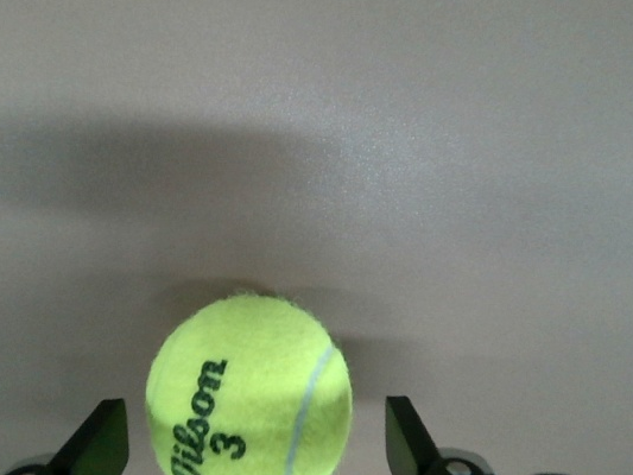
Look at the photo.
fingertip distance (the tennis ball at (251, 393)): 0.038 m
